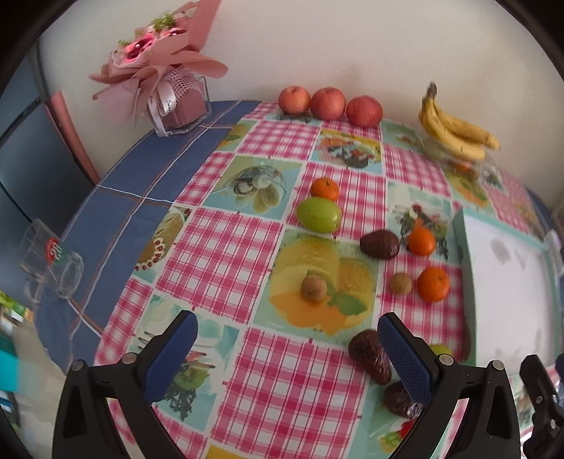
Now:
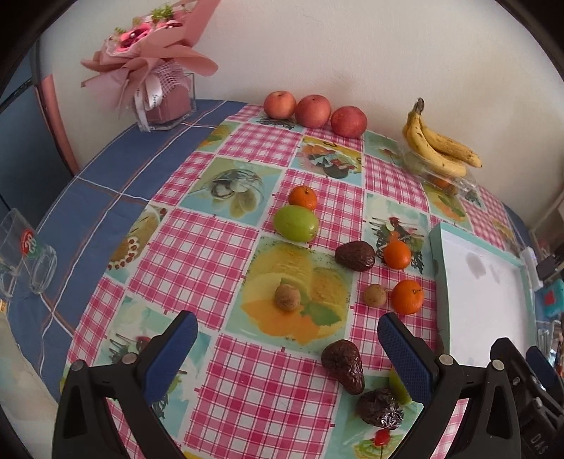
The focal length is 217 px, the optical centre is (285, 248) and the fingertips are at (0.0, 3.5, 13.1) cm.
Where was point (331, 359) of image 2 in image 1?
[357, 350]
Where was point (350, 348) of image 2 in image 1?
[376, 338]
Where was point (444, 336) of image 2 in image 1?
[470, 324]
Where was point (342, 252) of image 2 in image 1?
[366, 241]
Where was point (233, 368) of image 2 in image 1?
[261, 361]
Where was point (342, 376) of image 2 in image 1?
[369, 366]
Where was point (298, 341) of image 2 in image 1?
[326, 332]
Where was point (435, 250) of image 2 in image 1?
[459, 236]
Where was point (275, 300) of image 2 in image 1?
[302, 292]
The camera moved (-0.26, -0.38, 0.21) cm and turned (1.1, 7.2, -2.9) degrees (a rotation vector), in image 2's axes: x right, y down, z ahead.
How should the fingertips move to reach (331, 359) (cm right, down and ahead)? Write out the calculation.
In image 1: (357, 350)
Lens distortion: too large to triangulate
Depth ≈ 16.2 cm
Right of the camera ≈ 3.8 cm
Down from the camera ≈ 9.3 cm
Offset = (right, down, depth) - fingertips = (3.8, 9.3, 16.2) - (0.0, 3.5, 13.1) = (3.8, 5.8, 3.1) cm
Between the fingers? no
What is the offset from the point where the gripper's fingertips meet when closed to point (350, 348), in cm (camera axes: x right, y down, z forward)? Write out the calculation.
In image 1: (376, 338)
Lens distortion: too large to triangulate
Depth ≈ 16.5 cm
Right of the camera ≈ 5.5 cm
Down from the camera ≈ 8.5 cm
Offset = (right, down, depth) - fingertips = (5.5, 8.5, 16.5) - (0.0, 3.5, 13.1) = (5.5, 5.0, 3.4) cm
Between the fingers? no
